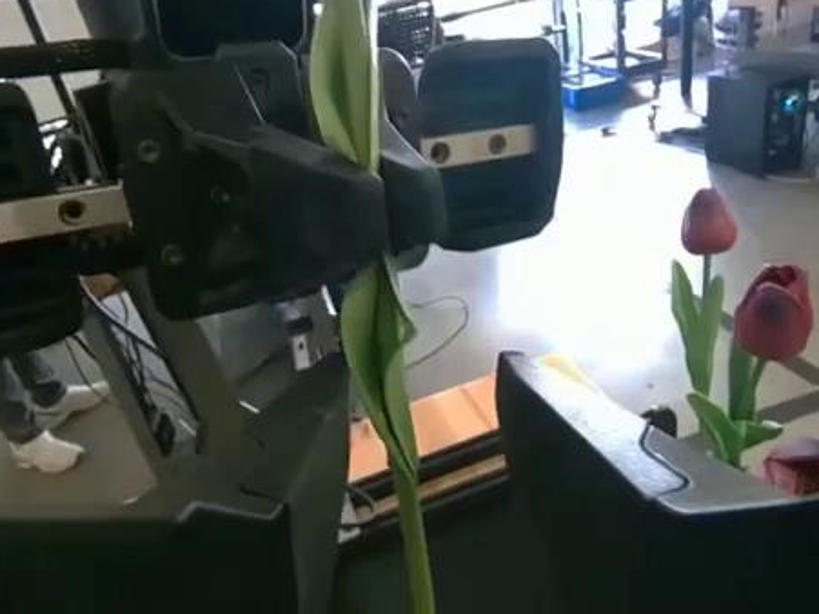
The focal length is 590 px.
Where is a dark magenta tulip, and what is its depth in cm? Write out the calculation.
Pixel: (774, 311)
Opposite edges: (774, 266), (774, 360)
Size in the image = 360 - 266 = 94 px
Physical size ≈ 4.3 cm
Depth = focal length · physical size / size in the image = 590 · 4.3 / 94 = 27.0 cm
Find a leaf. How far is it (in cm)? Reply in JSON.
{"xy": [721, 433], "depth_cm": 31.8}
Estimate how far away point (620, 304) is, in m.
2.318
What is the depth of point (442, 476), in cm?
61.3
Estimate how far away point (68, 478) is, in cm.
212.7
